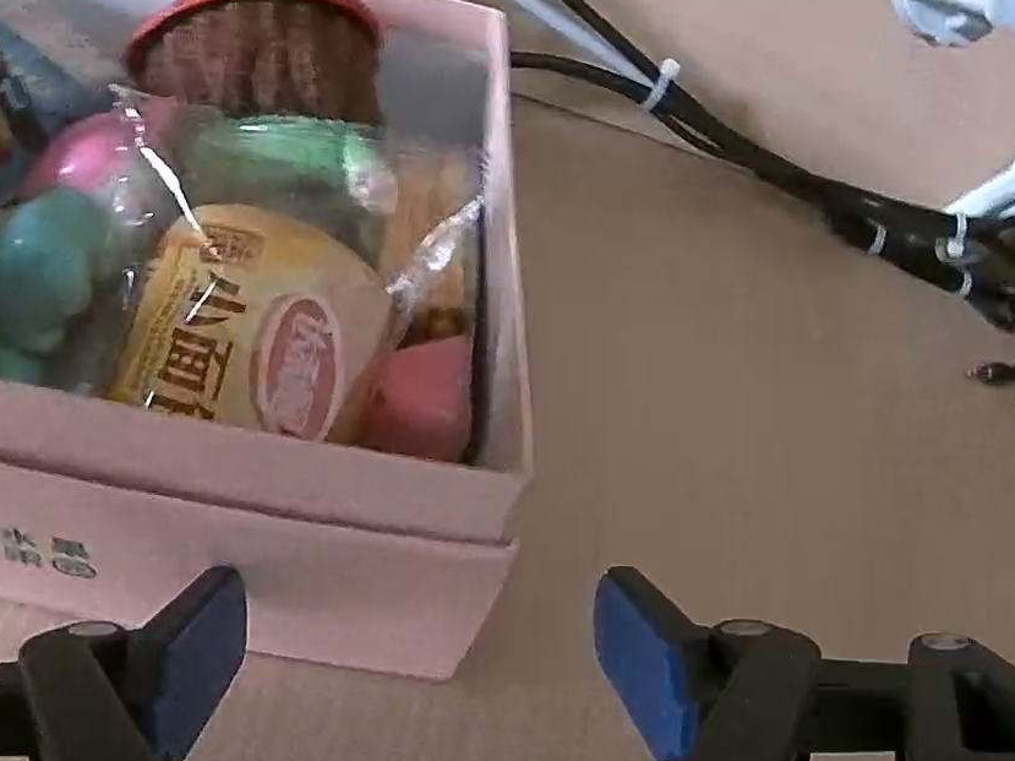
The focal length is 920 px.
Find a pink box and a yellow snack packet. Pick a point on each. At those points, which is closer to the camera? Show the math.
Pink box: pixel (376, 560), depth ≈ 14.7 cm
Yellow snack packet: pixel (260, 322), depth ≈ 17.4 cm
Compare the depths: 14.7 < 17.4
Closer: pink box
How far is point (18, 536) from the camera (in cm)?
16.3
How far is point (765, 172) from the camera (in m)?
0.355
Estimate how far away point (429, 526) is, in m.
0.141
